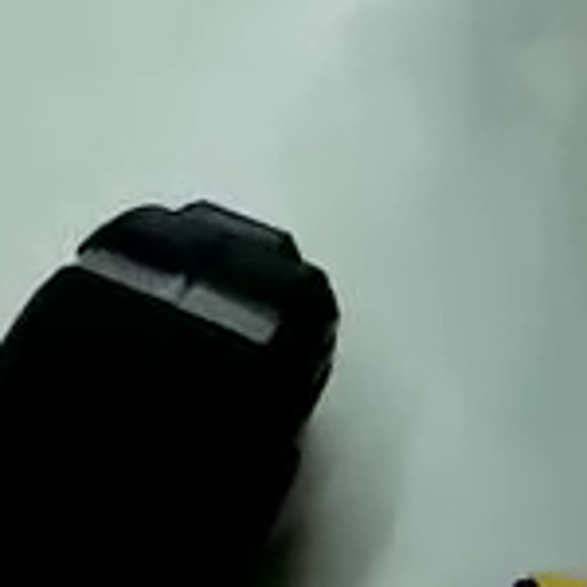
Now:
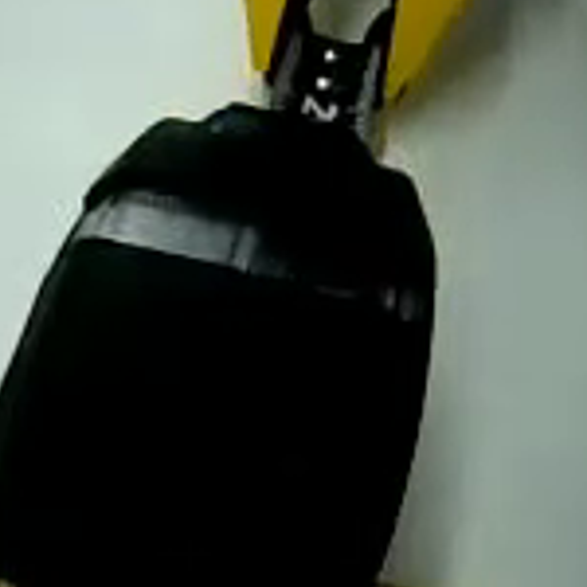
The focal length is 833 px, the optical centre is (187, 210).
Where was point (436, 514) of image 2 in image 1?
[373, 555]
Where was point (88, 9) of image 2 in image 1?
[163, 112]
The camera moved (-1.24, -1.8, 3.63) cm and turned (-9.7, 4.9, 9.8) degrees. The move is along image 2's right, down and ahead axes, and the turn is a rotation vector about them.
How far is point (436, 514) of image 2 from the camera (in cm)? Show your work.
In image 1: (373, 555)
Lens distortion: too large to triangulate
Depth: about 15.0 cm
